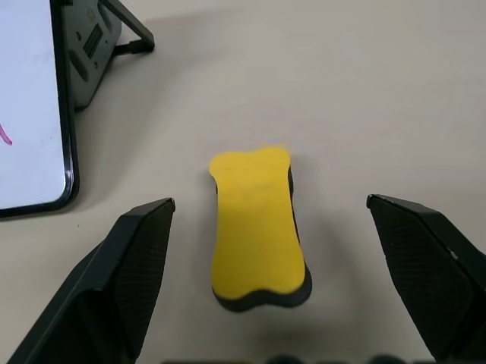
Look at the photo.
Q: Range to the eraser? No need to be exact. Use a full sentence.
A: The estimated depth of the eraser from the camera is 4 inches.
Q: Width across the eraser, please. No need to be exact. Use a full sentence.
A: The true width of the eraser is 1 inch.
